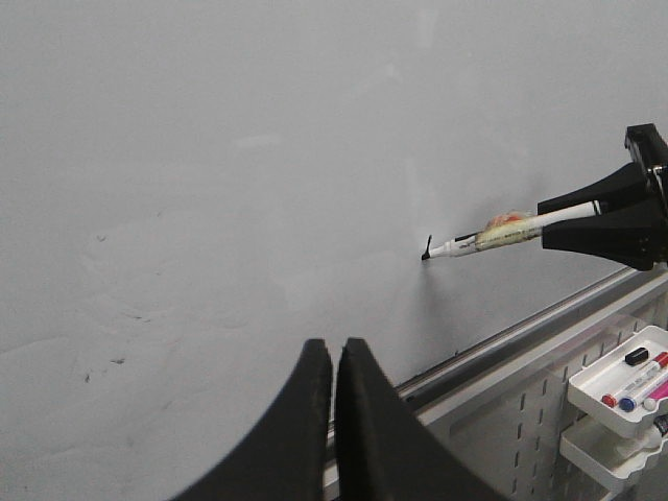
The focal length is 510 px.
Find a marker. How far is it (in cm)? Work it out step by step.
Position in the image: (518, 229)
Endpoints: (426, 250), (600, 207)
Apparent span = √((600 - 426)² + (250 - 207)²) = 179 px
Real span ≈ 12.7 cm
Distance = focal length · real span / apparent span = 510 · 12.7 / 179 = 36.2 cm
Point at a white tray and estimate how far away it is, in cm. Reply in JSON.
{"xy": [609, 373], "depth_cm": 65.8}
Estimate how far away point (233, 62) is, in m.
0.282
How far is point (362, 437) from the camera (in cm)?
7.5
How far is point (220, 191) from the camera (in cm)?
29.8
